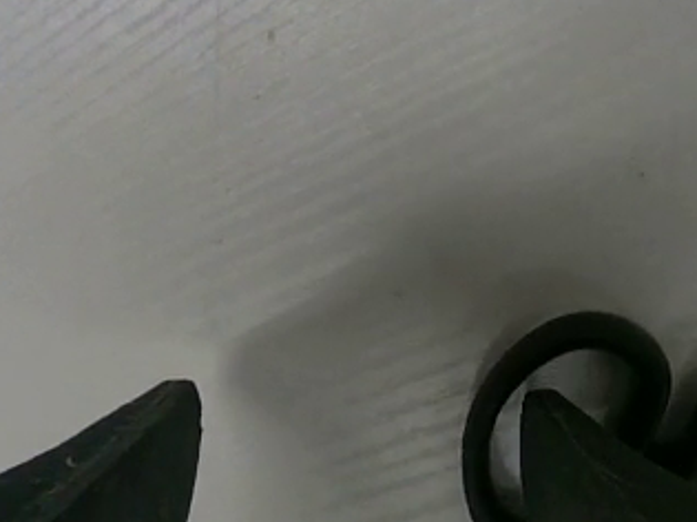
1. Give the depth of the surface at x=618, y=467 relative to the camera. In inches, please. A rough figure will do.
around 4 in
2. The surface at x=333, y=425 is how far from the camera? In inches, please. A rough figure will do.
around 6 in
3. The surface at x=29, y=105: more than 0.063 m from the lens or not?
yes
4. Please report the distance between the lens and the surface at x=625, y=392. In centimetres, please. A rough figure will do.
around 14 cm
